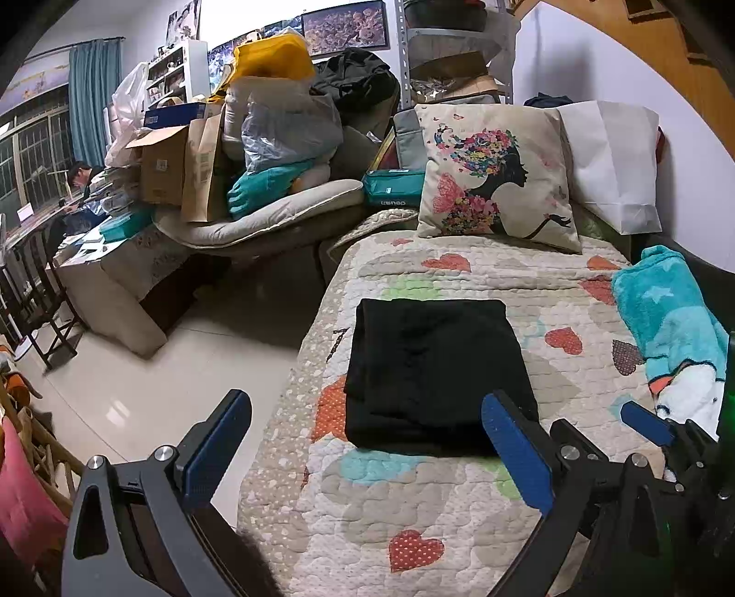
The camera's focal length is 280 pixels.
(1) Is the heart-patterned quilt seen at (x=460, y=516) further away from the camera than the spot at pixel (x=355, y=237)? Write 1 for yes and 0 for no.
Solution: 0
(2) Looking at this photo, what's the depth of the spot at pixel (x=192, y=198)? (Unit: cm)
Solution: 69.5
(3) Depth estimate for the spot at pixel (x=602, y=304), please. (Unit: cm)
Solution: 37.2
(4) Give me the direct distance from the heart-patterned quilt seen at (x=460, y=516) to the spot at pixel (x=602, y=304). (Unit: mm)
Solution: 424
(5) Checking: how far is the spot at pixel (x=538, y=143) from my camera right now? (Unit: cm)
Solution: 48.1
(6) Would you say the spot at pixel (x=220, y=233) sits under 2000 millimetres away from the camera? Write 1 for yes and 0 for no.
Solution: 1
